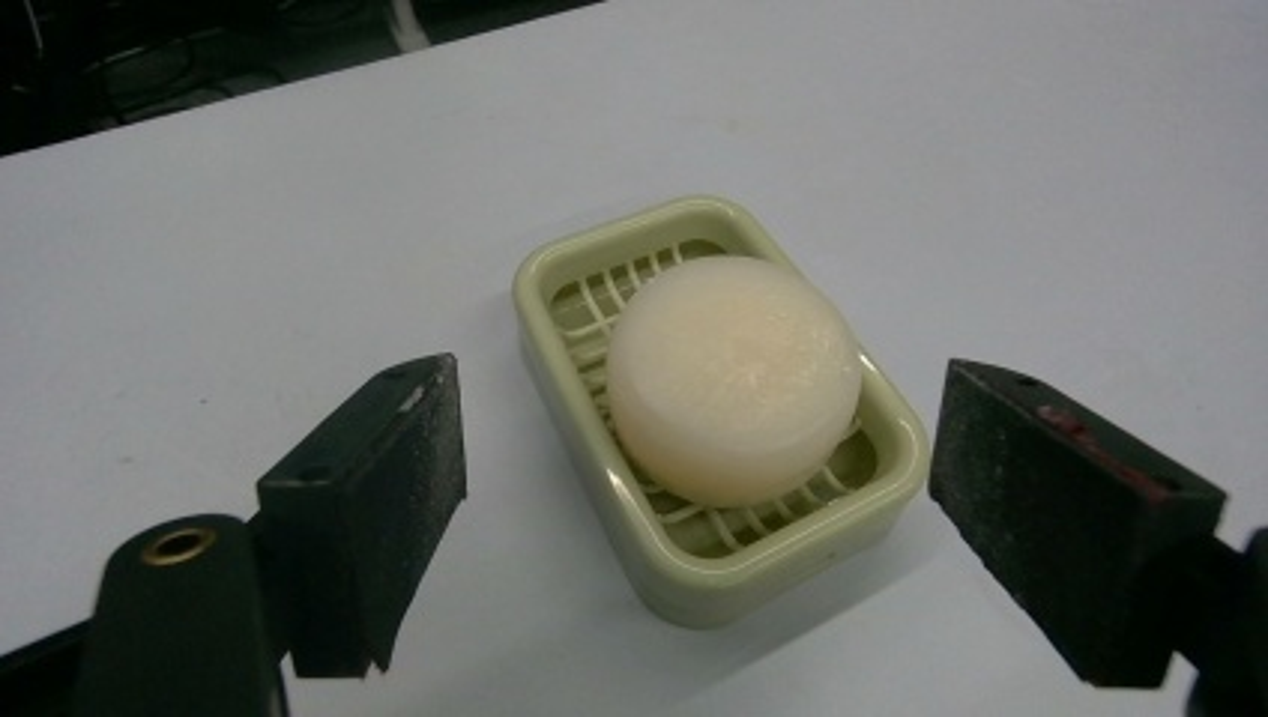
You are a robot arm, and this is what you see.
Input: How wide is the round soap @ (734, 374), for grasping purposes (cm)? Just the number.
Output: 6.5
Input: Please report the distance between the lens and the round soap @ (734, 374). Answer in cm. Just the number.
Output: 15.9
